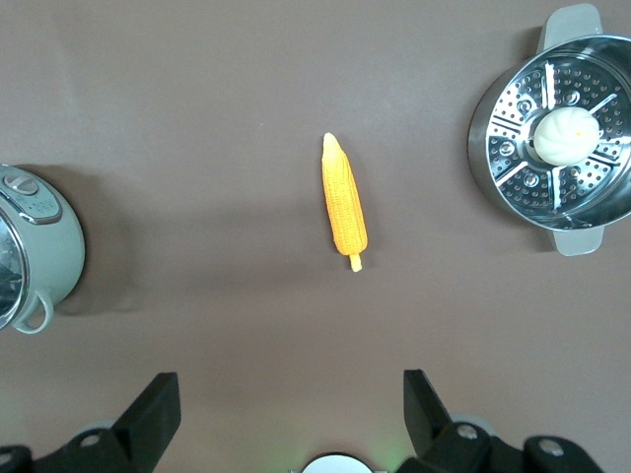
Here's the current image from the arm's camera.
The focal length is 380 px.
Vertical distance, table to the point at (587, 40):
6.9 cm
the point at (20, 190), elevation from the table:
9.0 cm
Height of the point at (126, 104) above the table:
0.0 cm
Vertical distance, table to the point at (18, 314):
12.8 cm
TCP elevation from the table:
44.2 cm
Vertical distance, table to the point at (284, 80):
0.0 cm
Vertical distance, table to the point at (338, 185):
3.9 cm
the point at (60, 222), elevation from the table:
6.0 cm
